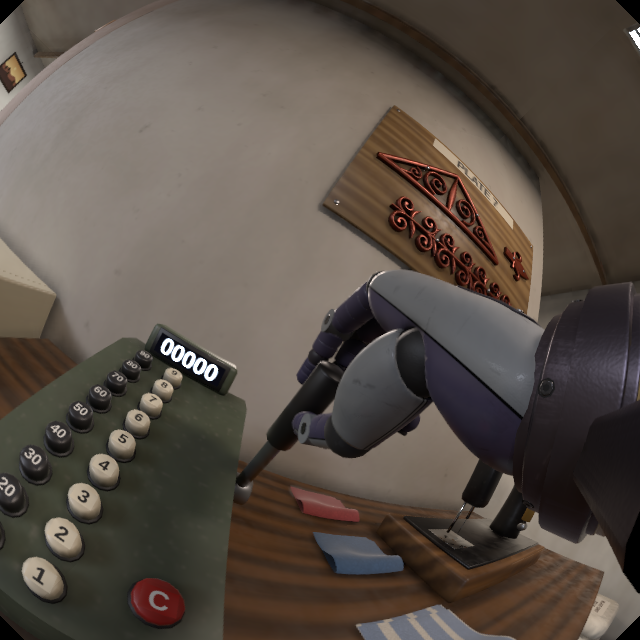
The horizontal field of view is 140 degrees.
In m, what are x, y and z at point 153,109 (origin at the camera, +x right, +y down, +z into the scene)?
(-0.467, -0.591, 0.460)

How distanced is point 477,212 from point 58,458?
1092 mm

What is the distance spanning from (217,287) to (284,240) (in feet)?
0.587

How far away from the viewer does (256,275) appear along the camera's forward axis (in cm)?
53.5

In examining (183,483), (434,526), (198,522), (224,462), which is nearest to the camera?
(198,522)

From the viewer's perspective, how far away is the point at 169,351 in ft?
0.898

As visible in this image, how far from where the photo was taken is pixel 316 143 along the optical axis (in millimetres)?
608

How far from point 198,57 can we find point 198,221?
702 millimetres

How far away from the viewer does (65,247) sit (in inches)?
15.18

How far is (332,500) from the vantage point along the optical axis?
45.4 cm

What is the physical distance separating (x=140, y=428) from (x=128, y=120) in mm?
797

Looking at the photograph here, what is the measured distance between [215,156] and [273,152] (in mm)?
147

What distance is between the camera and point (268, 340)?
0.533 meters

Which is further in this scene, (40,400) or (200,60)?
(200,60)

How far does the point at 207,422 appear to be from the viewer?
9.25 inches

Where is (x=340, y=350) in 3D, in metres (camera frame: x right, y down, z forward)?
(0.015, 0.022, 0.190)

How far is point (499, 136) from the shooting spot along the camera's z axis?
1.018m

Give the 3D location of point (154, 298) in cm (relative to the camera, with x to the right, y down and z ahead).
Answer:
(-33.8, -4.4, 46.1)

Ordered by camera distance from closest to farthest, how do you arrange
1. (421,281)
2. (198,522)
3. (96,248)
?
(421,281)
(198,522)
(96,248)

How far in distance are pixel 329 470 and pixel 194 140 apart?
87.9 cm

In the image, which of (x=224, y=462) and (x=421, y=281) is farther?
(x=224, y=462)

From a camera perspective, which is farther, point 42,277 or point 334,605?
point 42,277

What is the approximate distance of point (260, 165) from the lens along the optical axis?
0.553m
